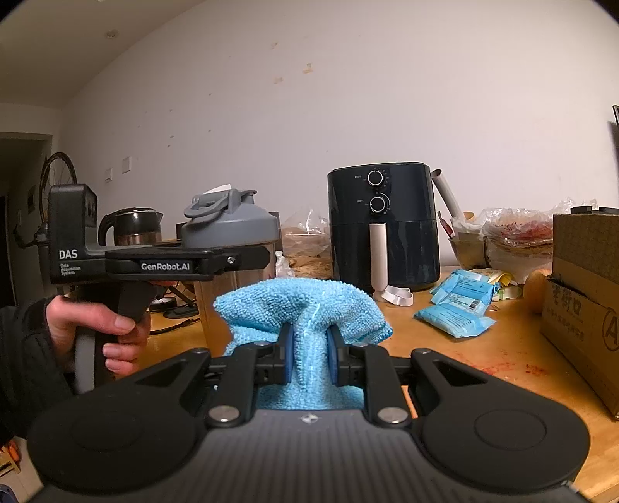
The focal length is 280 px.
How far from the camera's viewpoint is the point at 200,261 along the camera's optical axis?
0.18 meters

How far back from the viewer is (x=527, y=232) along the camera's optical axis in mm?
395

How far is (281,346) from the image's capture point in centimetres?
10.1

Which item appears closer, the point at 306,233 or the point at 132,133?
the point at 306,233

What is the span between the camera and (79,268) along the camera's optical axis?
16.3cm

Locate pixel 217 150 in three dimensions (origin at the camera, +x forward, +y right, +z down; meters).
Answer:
(1.241, -0.425, -0.519)

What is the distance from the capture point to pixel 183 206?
1.35m

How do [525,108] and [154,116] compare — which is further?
[154,116]

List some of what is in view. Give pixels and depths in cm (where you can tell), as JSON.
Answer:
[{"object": "black air fryer", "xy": [383, 228], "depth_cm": 56.1}, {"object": "kettle", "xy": [132, 226], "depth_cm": 76.1}, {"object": "cardboard box", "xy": [584, 302]}, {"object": "bunched light-blue microfibre cloth", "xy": [302, 306], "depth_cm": 12.5}, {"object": "wooden table", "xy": [484, 360], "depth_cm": 28.1}]

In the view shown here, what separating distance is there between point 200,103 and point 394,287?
1.31 metres

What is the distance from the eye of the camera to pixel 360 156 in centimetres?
104.0

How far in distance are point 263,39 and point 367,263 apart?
4.017ft

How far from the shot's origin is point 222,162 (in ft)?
4.07

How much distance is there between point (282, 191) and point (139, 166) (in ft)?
3.18

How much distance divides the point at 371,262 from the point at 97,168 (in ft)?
6.74

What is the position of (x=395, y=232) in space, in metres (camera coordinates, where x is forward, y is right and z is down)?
(0.600, 0.190, -0.062)

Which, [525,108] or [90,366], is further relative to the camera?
[525,108]

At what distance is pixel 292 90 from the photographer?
1.08 metres
